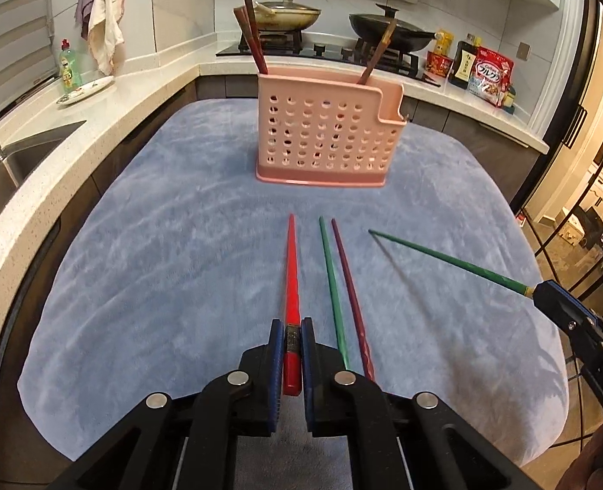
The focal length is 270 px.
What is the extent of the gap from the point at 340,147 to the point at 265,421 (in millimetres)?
309

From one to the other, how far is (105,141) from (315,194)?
1.175 feet

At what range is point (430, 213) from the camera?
35.1 centimetres

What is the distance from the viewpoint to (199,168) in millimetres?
353

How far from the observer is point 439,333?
0.24 meters

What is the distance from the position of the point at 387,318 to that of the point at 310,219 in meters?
0.14

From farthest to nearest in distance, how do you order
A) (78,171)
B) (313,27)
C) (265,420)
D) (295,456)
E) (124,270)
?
1. (313,27)
2. (78,171)
3. (124,270)
4. (295,456)
5. (265,420)

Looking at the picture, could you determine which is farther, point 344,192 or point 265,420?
point 344,192

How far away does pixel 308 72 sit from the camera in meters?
0.28

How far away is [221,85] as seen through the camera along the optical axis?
0.68 m

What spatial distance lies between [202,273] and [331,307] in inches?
5.07

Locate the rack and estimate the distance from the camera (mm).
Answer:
(325,135), 299 mm

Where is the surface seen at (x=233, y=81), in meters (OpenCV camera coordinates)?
(-0.198, -0.492, 0.671)

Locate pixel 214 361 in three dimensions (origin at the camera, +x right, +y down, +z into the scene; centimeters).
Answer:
(-7.2, 9.6, 19.7)

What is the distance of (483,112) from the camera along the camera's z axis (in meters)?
0.65

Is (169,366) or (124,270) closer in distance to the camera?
(169,366)

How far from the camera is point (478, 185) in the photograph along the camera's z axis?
42.8 centimetres

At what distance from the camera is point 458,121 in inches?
28.07
